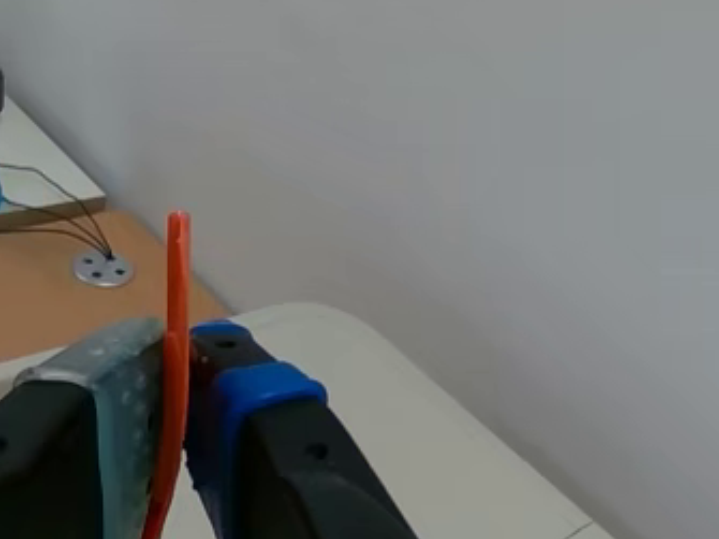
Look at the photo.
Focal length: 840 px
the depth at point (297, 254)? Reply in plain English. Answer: Looks like 0.898 metres.
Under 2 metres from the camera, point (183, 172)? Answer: Yes.
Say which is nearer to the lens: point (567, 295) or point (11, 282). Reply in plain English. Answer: Point (567, 295), by the look of it.
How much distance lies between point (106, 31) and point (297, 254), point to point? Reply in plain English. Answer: Somewhere around 0.419 metres.
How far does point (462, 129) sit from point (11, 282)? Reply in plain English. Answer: Around 0.542 metres, point to point.
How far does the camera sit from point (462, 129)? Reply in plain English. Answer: 0.717 metres.
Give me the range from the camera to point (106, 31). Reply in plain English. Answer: It's about 1.063 metres away.
